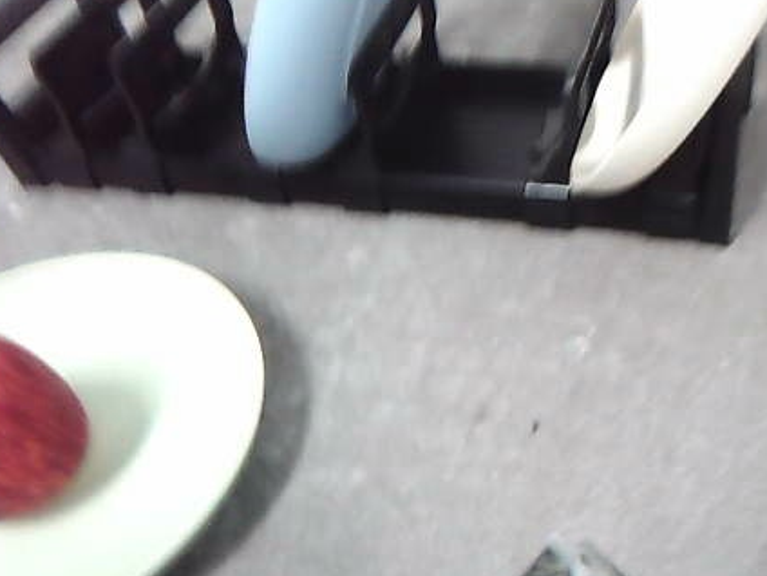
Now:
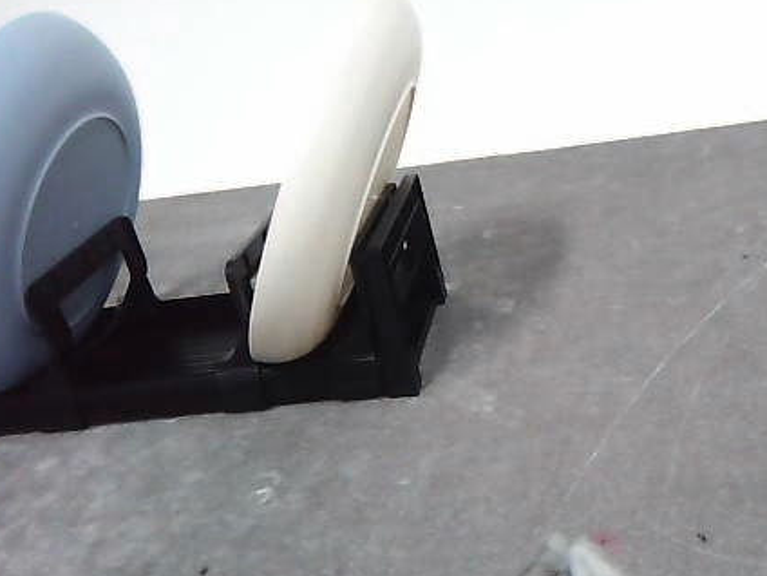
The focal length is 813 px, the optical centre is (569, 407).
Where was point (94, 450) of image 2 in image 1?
[402, 246]
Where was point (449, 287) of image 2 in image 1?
[757, 88]
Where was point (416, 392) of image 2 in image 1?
[727, 240]
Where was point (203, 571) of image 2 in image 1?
[535, 426]
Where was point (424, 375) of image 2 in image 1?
[735, 219]
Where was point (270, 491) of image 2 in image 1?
[587, 343]
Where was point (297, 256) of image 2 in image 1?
[670, 113]
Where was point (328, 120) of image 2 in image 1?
out of view
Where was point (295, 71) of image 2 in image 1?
out of view
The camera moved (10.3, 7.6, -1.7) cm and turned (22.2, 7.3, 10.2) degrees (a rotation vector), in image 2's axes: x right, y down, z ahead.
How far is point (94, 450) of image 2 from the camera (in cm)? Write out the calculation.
Same point in image 1: (402, 246)
Lens distortion: small
Corrected for the turn = (402, 246) rotated by (-22.2, -7.3, -10.2) degrees = (290, 607)
Parallax in x = 290 − 94 = 196 px
Pixels from centre = 290 − 569 = -279 px
Depth = (focal length × move right − pixels from centre × move ahead) ÷ parallax = (813 × 10.3 − (-279) × (-1.7)) ÷ 196 = (8373.9 − 474.3) ÷ 196 = 7899.6 ÷ 196 = 40.3 cm
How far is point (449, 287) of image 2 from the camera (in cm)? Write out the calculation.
Same point in image 1: (757, 88)
Lens distortion: small
Corrected for the turn = (757, 88) rotated by (-22.2, -7.3, -10.2) degrees = (613, 403)
Parallax in x = 613 − 449 = 164 px
Pixels from centre = 613 − 569 = 44 px
Depth = (focal length × move right − pixels from centre × move ahead) ÷ parallax = (813 × 10.3 − 44 × (-1.7)) ÷ 164 = (8373.9 − (-74.8)) ÷ 164 = 8448.7 ÷ 164 = 51.5 cm
